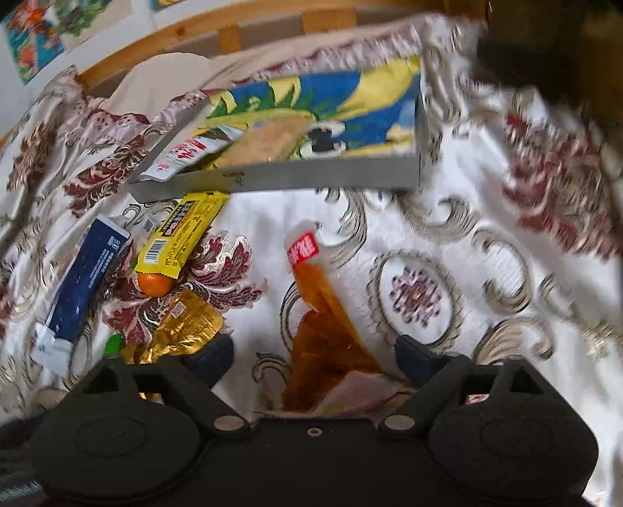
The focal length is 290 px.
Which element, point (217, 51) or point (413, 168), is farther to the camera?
point (217, 51)

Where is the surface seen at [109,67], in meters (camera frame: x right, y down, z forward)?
(-0.522, -0.512, 0.461)

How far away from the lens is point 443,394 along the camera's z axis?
66mm

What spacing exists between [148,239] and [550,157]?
0.41 metres

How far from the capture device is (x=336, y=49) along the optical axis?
0.41 metres

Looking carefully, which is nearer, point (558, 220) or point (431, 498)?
point (431, 498)

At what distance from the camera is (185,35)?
1.474 feet

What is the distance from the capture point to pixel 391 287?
19.6 cm

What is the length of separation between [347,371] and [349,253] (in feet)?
0.32

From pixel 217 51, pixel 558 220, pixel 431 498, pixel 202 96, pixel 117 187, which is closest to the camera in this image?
pixel 431 498

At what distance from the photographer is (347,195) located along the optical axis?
241 millimetres

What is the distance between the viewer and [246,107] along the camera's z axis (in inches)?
16.08

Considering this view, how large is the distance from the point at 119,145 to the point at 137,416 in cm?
54.6

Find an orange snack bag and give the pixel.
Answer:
(322,332)

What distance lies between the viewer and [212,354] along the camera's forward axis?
0.11 m

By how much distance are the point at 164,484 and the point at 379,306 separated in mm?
171

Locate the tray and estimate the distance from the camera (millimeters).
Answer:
[331,175], 234 millimeters

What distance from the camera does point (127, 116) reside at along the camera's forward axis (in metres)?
0.42

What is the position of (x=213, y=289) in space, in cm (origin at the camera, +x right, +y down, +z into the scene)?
(-8.6, 1.7, 23.5)
